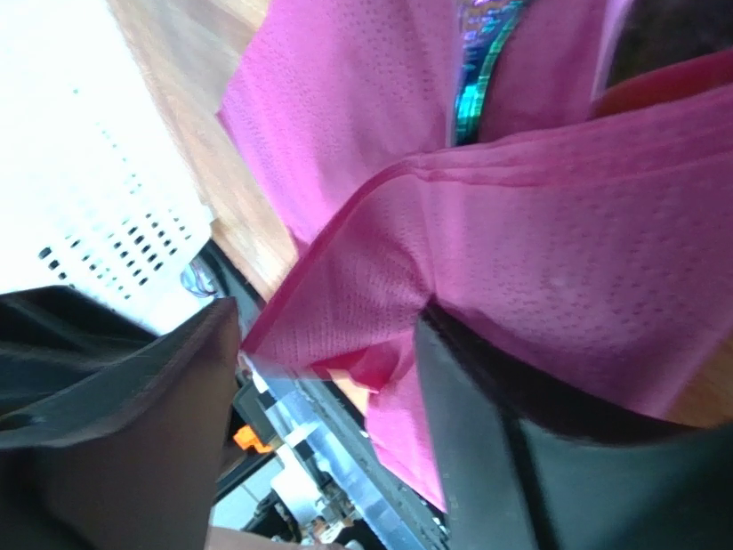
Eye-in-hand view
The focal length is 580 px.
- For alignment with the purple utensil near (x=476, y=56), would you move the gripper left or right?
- Right, I think.
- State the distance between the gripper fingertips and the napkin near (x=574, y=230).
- Looks like 3.2 inches.
